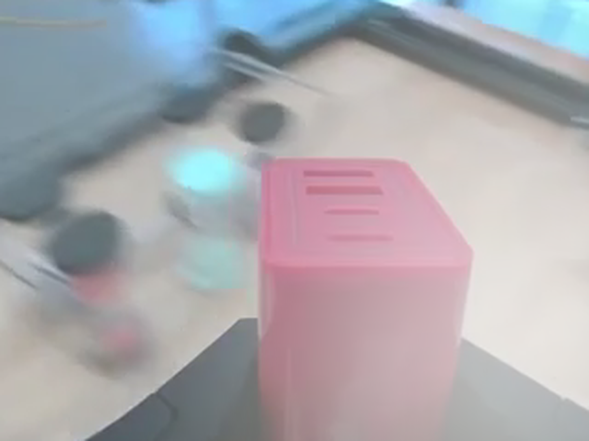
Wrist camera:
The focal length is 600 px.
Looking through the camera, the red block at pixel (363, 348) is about 8 centimetres away.
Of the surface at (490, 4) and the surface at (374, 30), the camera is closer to the surface at (374, 30).
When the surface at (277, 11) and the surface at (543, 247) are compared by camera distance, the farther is the surface at (277, 11).
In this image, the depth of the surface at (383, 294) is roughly 7 centimetres.
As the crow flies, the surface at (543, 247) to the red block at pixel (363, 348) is 47 centimetres.
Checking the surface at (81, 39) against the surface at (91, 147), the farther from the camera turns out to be the surface at (81, 39).
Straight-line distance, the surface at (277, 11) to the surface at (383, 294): 300 centimetres.
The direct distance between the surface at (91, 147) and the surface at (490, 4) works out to 239 centimetres.
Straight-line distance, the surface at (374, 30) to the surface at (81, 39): 212 centimetres.
